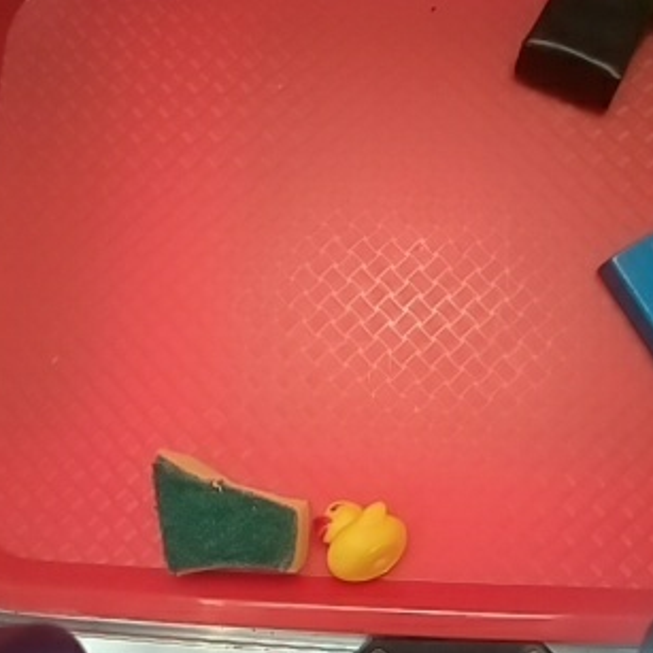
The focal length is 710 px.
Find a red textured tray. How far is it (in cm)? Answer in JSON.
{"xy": [20, 149], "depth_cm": 30.5}
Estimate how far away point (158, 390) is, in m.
0.292
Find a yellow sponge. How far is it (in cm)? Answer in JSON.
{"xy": [228, 520], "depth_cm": 25.7}
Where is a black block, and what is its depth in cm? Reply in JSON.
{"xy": [585, 37], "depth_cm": 27.7}
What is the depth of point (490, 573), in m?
0.279
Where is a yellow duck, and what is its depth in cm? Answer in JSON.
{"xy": [362, 541], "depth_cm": 25.9}
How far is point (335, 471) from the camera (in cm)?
28.5
